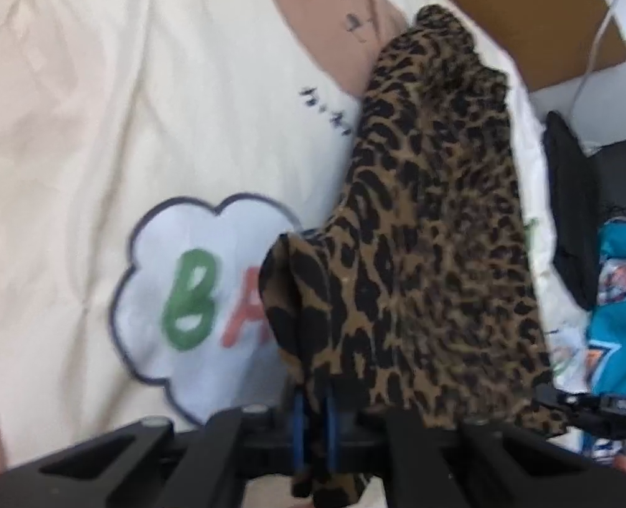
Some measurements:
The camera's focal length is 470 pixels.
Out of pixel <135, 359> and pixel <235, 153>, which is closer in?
Pixel <135, 359> is the nearer one.
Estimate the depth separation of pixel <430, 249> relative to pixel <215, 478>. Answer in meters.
0.265 metres, approximately.
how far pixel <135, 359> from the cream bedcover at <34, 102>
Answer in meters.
Estimated: 0.120 metres.
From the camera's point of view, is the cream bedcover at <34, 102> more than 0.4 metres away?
no
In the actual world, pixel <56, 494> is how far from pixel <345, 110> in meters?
Just about 0.300 metres.
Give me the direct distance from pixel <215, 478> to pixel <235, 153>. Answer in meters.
Looks like 0.196 metres.
